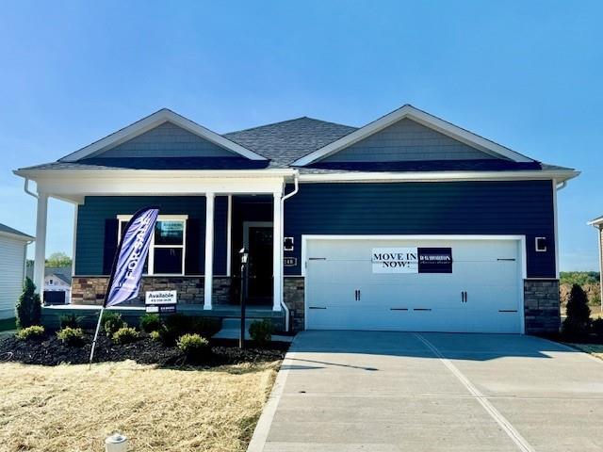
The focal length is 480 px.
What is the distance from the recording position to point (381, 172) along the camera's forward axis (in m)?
11.4

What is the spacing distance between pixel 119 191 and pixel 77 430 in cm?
751

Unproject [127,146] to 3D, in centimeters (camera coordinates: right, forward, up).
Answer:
(-467, 1285, 214)

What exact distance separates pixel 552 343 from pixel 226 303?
24.8 feet

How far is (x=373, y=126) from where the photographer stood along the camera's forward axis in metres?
12.3

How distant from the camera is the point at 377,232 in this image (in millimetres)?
11562

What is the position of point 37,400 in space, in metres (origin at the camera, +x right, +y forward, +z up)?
(-3.21, 5.81, -2.12)

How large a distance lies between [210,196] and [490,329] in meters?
7.30

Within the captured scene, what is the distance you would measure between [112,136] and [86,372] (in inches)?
285

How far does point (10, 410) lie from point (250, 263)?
8.75 m

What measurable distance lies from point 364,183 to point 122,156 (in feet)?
21.2

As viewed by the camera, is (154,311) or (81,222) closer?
(154,311)

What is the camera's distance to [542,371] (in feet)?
24.1

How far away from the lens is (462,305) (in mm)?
11391

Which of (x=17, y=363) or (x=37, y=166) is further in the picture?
(x=37, y=166)

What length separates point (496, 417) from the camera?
5.14 metres

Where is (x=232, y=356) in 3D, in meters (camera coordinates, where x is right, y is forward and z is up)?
(-1.16, 8.01, -2.18)

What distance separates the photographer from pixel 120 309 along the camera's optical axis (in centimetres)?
1066

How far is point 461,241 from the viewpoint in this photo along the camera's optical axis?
1150 centimetres

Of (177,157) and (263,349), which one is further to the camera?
(177,157)

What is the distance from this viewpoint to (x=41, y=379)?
686cm
